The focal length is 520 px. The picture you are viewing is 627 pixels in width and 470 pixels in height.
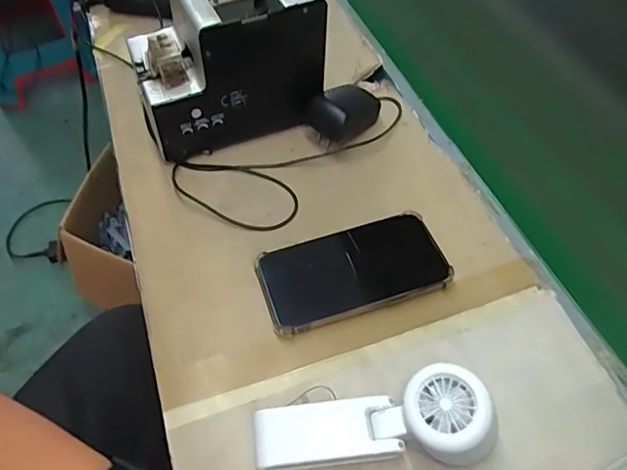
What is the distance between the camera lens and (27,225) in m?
1.41

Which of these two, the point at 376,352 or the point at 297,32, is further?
the point at 297,32

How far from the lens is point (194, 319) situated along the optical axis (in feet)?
1.44

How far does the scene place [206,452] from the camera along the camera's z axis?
383 mm

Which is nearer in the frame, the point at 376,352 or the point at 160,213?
the point at 376,352

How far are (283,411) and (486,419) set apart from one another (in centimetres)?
13.6

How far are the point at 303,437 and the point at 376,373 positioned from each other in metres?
0.09

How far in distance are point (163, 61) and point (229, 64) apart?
6.7cm

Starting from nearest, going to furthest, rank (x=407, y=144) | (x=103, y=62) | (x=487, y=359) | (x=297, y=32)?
(x=487, y=359), (x=297, y=32), (x=407, y=144), (x=103, y=62)

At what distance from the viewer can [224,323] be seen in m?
0.45

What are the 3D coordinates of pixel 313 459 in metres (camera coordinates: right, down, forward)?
(-0.001, 0.152, 0.364)

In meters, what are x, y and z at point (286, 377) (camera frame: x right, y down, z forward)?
(-0.022, 0.112, 0.418)

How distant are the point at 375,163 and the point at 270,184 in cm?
11.6

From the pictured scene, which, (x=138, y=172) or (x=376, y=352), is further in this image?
(x=138, y=172)

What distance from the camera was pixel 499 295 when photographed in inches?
18.15

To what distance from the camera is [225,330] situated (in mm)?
442

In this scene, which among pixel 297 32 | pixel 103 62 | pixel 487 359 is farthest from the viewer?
pixel 103 62

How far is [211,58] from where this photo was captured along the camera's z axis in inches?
18.58

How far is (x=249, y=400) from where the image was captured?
40.7 cm

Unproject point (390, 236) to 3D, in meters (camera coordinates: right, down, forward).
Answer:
(0.071, 0.000, 0.490)

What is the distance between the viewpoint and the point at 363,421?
375 millimetres

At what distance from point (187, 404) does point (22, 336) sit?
110.0cm

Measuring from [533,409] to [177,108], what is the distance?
15.60 inches
